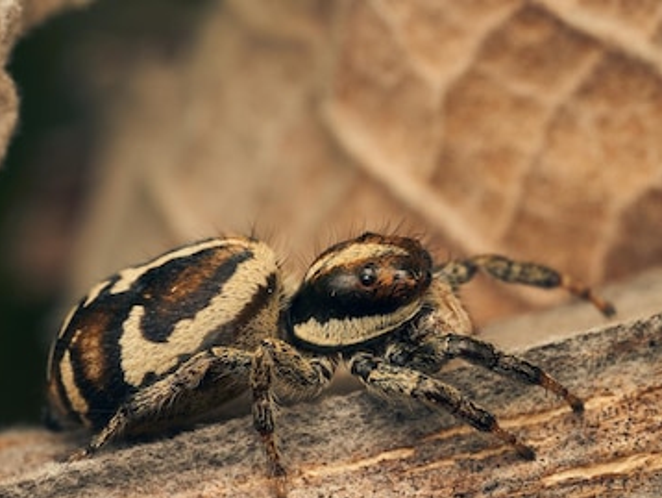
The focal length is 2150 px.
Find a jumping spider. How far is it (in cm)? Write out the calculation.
Location: (276, 339)
Endpoints: (54, 356), (609, 306)
Size in pixels = √((609 − 54)² + (356 − 306)²) = 557 px
Actual size ≈ 1.0 cm
Distance = focal length × actual size ÷ size in pixels = 2150 × 1.0 ÷ 557 = 3.9 cm
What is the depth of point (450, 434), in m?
0.03
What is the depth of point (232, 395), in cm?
4.0
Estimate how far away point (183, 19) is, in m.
0.05
